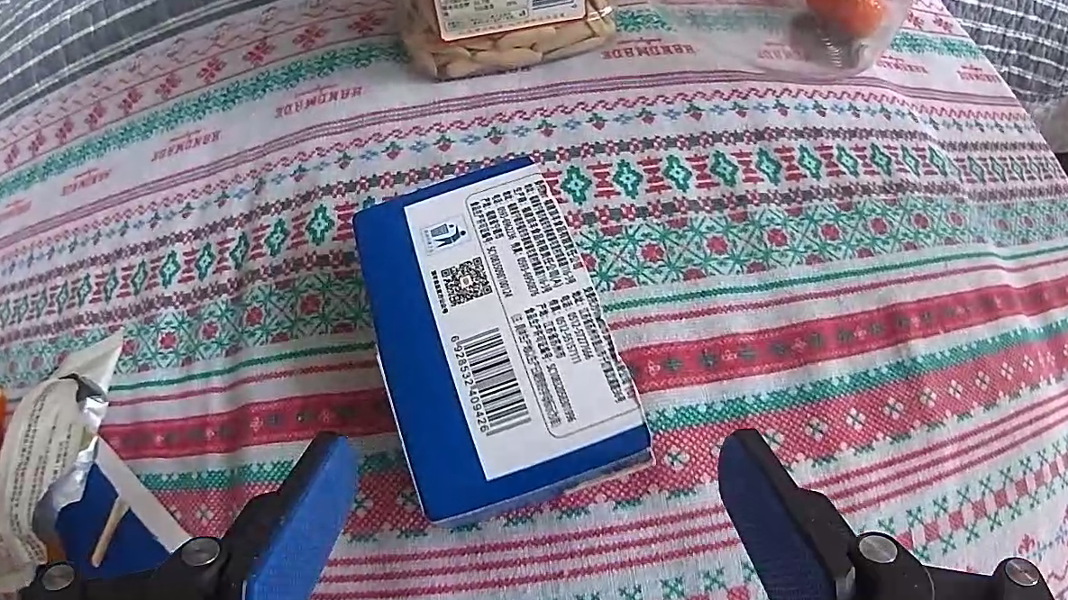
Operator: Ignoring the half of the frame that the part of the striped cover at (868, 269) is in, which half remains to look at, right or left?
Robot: left
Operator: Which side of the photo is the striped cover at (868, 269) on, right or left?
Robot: right
